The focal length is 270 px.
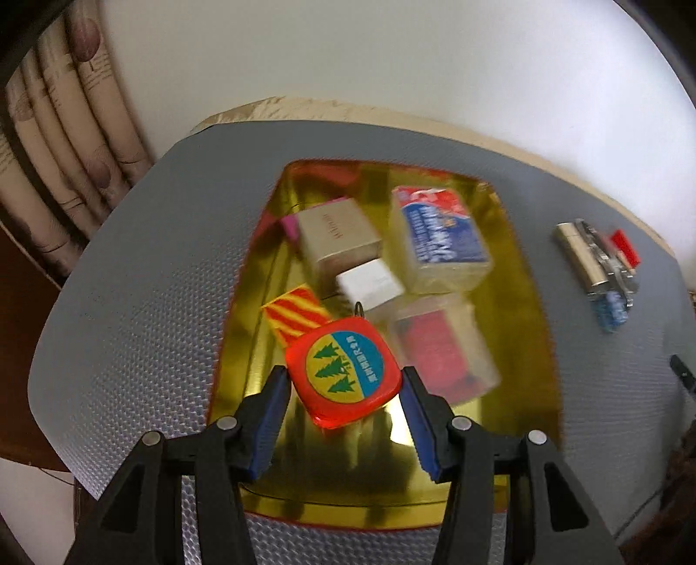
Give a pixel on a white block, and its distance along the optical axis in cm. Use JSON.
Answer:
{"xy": [370, 284], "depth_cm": 16.4}

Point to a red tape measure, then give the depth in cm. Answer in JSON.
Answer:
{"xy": [346, 370], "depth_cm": 10.8}

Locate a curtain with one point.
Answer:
(65, 165)

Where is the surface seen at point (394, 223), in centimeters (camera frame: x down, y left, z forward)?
(-6.1, -4.1, 21.3)

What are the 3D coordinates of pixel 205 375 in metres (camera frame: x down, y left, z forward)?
(0.056, 0.099, 0.167)

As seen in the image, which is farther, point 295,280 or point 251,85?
point 251,85

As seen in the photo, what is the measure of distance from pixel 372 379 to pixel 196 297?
16.8cm

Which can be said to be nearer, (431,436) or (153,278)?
(431,436)

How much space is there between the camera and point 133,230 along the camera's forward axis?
0.816 ft

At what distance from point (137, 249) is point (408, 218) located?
28.3 centimetres

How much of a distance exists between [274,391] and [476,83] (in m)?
0.499

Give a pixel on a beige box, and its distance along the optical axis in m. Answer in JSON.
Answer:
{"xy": [337, 237], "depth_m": 0.166}

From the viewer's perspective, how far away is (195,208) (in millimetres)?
259

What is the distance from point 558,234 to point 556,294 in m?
0.093

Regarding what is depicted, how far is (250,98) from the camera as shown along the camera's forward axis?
1.301 feet

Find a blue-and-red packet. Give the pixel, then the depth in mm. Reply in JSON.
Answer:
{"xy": [437, 237], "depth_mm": 182}

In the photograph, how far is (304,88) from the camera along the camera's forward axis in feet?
1.225

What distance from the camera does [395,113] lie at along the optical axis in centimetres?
37.9

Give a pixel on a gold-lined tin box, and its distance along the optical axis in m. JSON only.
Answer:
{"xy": [244, 322], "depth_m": 0.150}

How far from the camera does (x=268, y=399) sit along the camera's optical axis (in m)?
0.089

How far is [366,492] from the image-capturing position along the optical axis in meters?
0.132

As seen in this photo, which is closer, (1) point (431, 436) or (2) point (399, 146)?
(1) point (431, 436)

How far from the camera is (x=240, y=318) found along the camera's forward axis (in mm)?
145
